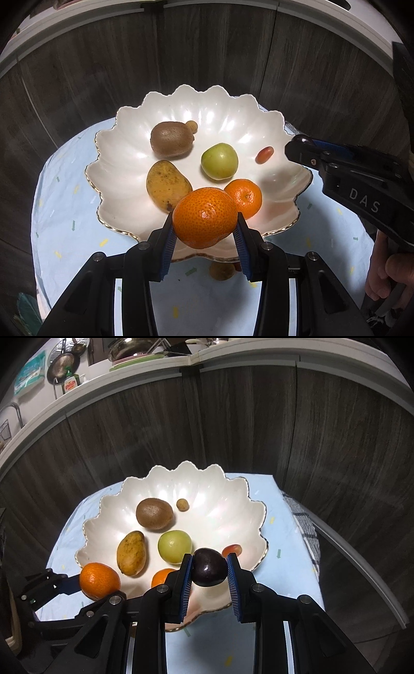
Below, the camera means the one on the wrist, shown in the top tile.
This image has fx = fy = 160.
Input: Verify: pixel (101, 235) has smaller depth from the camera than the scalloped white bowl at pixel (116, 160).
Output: Yes
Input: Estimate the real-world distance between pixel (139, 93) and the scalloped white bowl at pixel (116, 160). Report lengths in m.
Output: 0.404 m
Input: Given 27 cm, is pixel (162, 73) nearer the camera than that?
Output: No
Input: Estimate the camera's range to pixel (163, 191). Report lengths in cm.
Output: 16.8 cm
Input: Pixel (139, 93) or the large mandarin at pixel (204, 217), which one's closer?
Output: The large mandarin at pixel (204, 217)
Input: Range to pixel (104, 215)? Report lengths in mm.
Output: 122 mm
